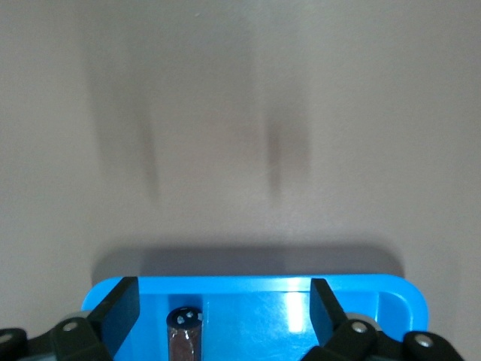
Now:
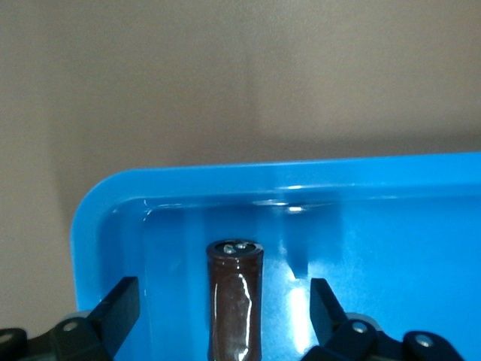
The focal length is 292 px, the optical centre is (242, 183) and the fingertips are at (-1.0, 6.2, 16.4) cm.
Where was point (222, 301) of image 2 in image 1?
[174, 353]
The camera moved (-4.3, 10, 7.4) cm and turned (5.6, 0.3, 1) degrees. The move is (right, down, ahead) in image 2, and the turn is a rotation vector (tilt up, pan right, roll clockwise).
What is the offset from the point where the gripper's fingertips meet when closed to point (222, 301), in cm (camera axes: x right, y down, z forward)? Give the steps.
In image 1: (174, 353)
Lens distortion: small
Corrected for the turn = (174, 353) rotated by (-5.6, -0.3, -1) degrees = (171, 395)
Shift in y = 395 - 301 = 94 px
Pixels from centre = 395 - 183 = 212 px
Depth = (focal length * move down - pixels from centre * move ahead) / shift = (292 * 10 - 212 * 7.4) / 94 = (2920 - 1568.8) / 94 = 1351.2 / 94 = 14.4 cm
Right of the camera = (x - centre x) * depth / focal length = (222 - 242) * 14.4 / 292 = -1.0 cm
Down from the camera = (y - centre y) * depth / focal length = (301 - 183) * 14.4 / 292 = 5.8 cm
From the fingertips = (right, down, depth) - fingertips = (-1.0, 5.8, 14.4) - (-1.0, 6.2, 16.4) = (0.0, -0.4, -2.0) cm
Between the fingers? yes
